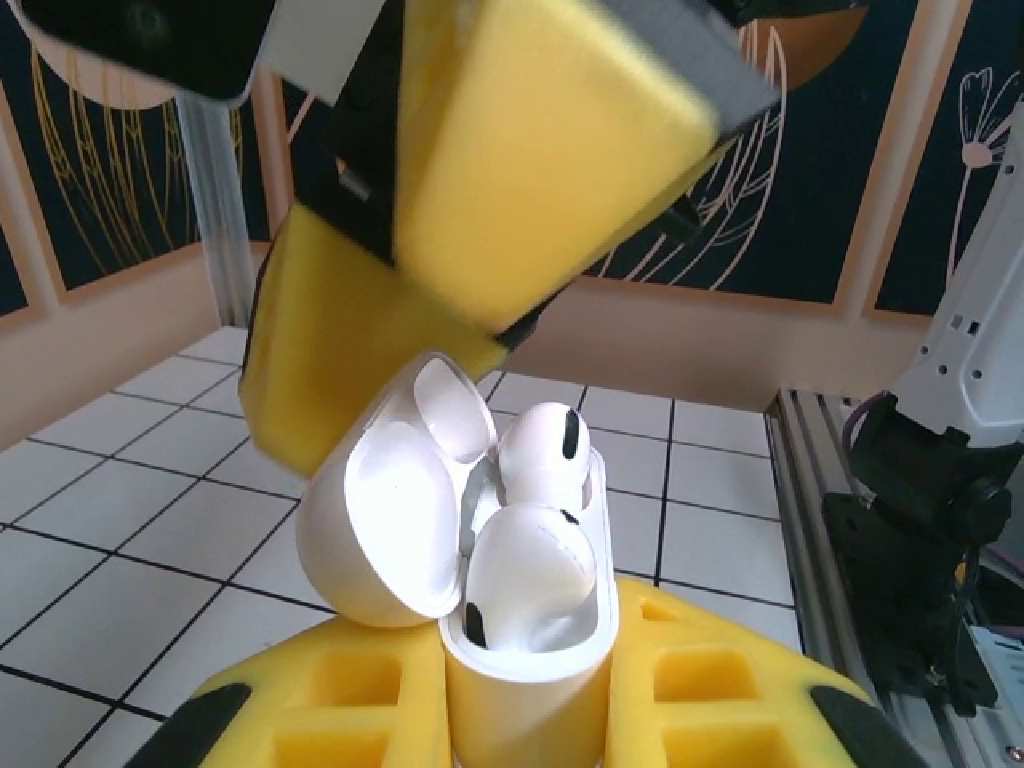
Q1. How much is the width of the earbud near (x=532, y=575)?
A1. I'd estimate 1.4 cm.

